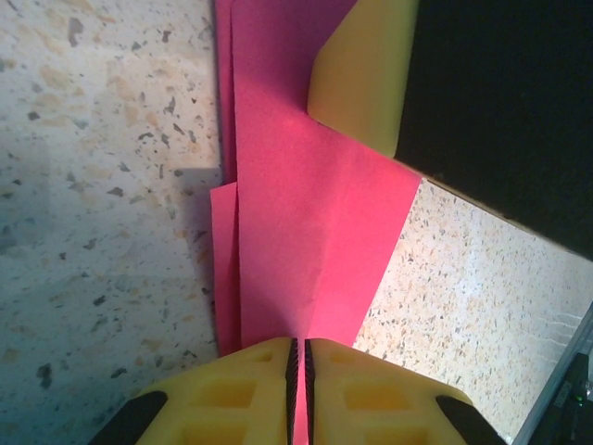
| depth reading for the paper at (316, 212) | 0.10 metres |
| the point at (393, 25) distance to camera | 0.06 metres |
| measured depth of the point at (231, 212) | 0.09 metres |
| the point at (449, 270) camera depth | 0.17 metres |
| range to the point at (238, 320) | 0.09 metres |
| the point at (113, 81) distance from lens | 0.07 metres |
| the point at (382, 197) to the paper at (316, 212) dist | 0.03 metres |
